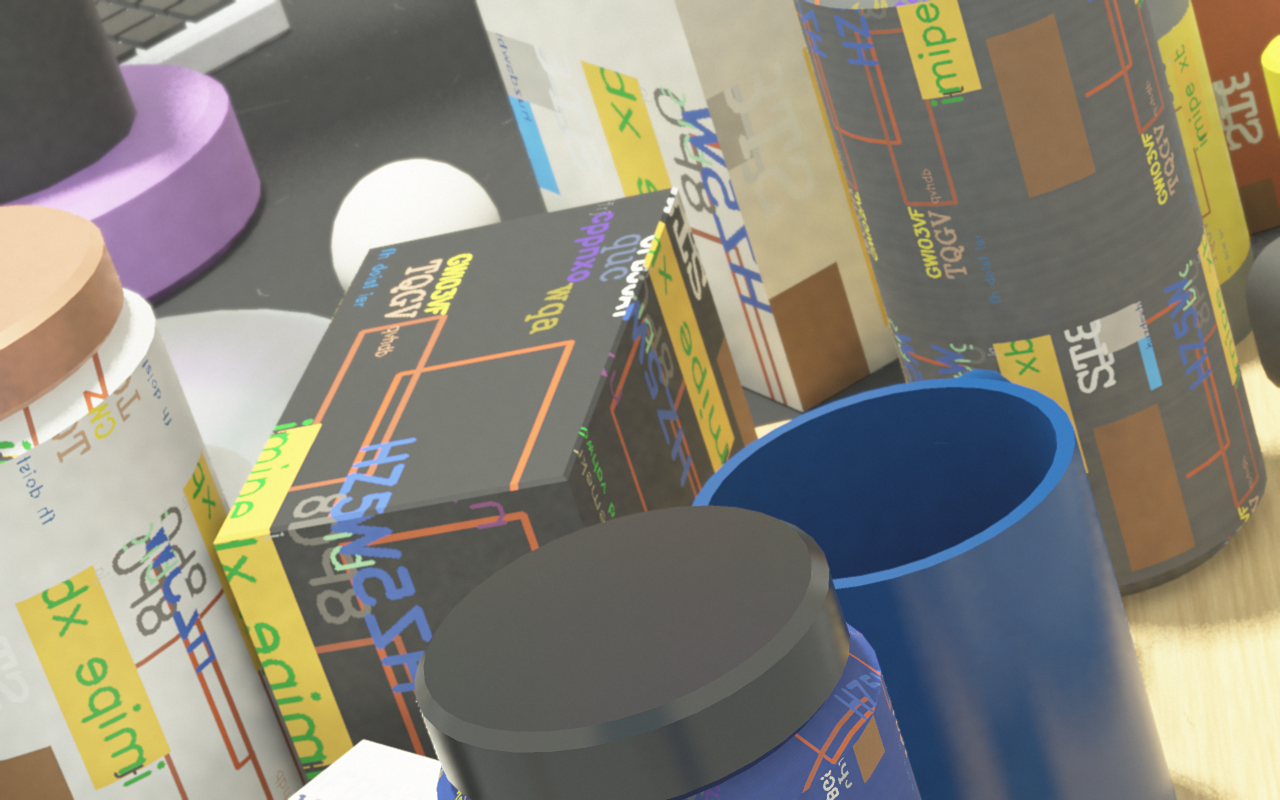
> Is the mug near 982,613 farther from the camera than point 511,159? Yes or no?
No.
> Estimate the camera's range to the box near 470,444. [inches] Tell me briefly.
From the viewpoint of this photo, the box near 470,444 is 26.9 inches away.
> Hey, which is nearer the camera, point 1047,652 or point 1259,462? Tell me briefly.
Of the two, point 1047,652 and point 1259,462, the one nearest the camera is point 1047,652.
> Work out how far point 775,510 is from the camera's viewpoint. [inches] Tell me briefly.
Along the camera's viewing axis, point 775,510 is 25.1 inches out.
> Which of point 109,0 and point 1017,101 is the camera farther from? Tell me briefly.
Of point 109,0 and point 1017,101, the one farther from the camera is point 109,0.
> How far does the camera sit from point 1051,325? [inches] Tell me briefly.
Relative to the camera, point 1051,325 sits at a depth of 26.6 inches.
